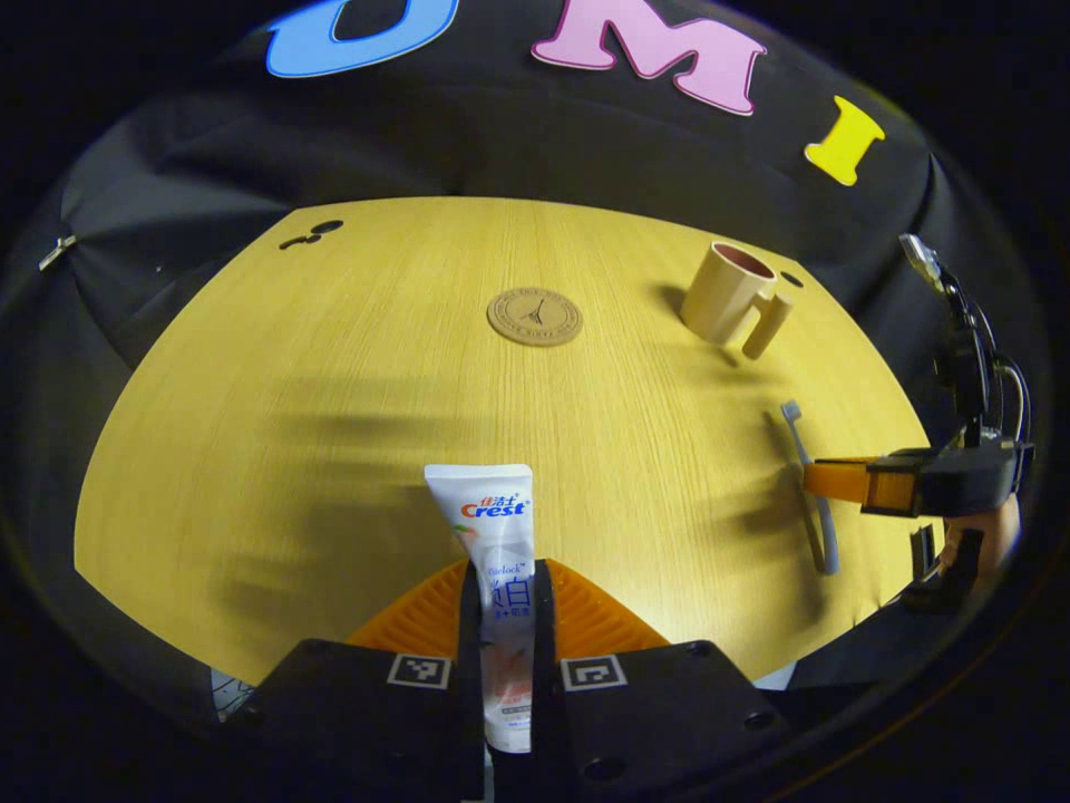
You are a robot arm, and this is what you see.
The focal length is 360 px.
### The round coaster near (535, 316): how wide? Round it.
9 centimeters

